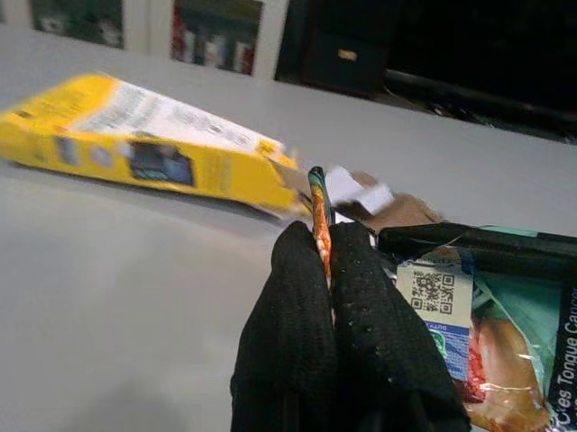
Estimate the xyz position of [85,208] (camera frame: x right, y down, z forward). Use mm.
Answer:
(-126, -5, 227)

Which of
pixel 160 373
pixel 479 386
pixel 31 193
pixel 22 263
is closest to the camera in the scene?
pixel 479 386

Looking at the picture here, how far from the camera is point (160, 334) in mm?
165

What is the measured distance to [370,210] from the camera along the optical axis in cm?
26.9

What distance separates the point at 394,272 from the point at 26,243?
0.629 feet

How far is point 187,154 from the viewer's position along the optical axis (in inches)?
9.15

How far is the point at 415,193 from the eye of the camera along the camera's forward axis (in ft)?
1.150

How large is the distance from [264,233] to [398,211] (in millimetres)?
114

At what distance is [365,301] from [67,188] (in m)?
0.237

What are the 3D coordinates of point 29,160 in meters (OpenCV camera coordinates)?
(-0.170, -0.037, 0.239)

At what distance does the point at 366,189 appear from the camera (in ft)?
0.976

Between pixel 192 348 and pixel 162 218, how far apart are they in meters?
0.101

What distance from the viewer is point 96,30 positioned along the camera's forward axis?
40.65 inches

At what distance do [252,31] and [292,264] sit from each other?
1092mm

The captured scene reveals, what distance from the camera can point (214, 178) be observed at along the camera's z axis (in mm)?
239

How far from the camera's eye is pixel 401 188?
0.352m

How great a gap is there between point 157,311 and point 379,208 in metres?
0.177

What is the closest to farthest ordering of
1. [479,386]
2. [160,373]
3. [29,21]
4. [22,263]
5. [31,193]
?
1. [479,386]
2. [160,373]
3. [22,263]
4. [31,193]
5. [29,21]

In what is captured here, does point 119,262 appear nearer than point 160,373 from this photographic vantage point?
No

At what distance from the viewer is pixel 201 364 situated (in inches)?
6.18

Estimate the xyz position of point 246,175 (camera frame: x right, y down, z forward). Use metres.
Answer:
(-0.026, -0.026, 0.235)

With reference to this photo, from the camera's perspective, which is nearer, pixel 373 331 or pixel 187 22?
pixel 373 331

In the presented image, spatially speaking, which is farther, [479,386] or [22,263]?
[22,263]
